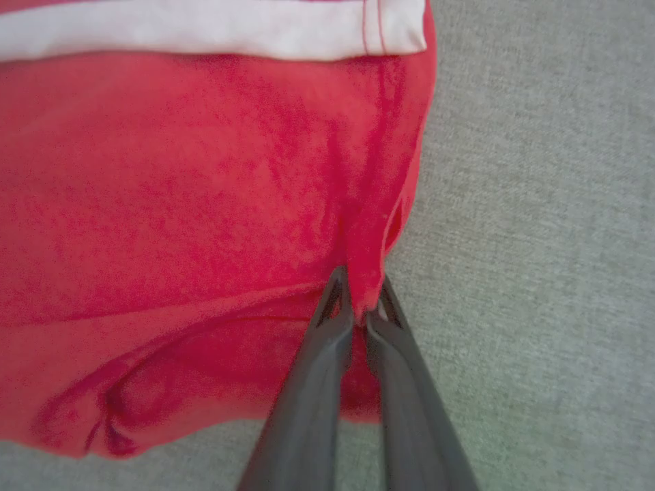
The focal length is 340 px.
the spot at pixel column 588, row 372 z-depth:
3.4 in
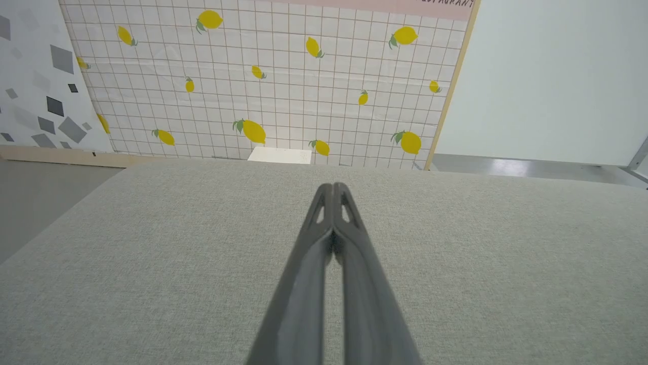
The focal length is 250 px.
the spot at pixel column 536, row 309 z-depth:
8.6 in
